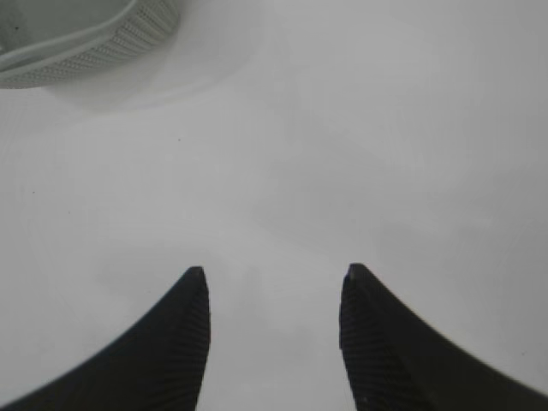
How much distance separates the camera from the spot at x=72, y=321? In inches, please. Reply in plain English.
Estimated at 12.2in.
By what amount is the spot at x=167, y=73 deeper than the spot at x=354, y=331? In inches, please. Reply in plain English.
It's 7.5in deeper.
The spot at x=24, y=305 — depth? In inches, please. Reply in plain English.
It's 12.3in away.
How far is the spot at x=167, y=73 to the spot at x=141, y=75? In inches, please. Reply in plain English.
Around 0.7in.
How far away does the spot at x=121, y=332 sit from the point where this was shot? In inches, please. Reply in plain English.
I'd say 12.2in.
